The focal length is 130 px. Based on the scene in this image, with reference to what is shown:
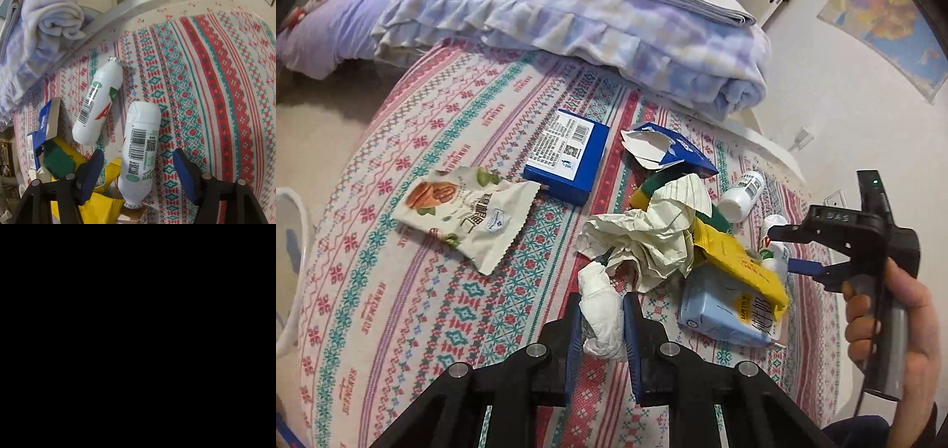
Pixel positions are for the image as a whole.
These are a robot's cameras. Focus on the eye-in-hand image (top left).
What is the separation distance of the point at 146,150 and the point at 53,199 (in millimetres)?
87

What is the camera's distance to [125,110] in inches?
6.38

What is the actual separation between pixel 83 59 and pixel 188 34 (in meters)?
0.18

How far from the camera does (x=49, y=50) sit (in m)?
0.17

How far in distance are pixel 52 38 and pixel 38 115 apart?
18.6 centimetres

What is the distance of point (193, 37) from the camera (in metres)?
0.14

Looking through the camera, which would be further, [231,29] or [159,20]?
[159,20]

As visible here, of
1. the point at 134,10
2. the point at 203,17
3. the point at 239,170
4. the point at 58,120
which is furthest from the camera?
the point at 58,120

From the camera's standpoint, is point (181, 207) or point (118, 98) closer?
point (181, 207)

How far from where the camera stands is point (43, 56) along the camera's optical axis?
0.18m

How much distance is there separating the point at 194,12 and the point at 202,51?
0.09 meters

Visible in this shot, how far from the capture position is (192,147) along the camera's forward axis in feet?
0.41

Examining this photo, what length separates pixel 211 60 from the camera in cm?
12.8

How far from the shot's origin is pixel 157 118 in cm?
11.8

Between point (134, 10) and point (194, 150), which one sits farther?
point (134, 10)

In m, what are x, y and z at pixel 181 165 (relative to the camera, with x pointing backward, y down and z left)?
(-0.077, 0.033, -0.028)

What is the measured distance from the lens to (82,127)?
0.14m

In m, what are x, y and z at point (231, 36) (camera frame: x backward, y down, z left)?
(-0.118, -0.110, -0.128)

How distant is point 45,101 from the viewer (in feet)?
0.78

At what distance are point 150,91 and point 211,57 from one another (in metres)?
0.09

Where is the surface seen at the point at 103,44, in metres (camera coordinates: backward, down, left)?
(-0.191, -0.122, 0.060)

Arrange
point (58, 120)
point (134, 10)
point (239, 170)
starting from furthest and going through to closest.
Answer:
point (58, 120) > point (134, 10) > point (239, 170)

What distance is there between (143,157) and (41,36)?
0.24 m
